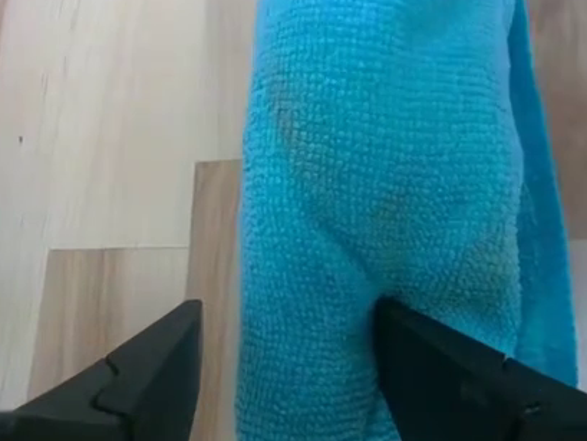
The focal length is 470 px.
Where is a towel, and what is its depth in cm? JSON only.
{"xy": [401, 207], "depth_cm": 9.5}
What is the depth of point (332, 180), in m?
0.095
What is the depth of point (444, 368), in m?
0.075
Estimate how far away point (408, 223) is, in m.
0.096
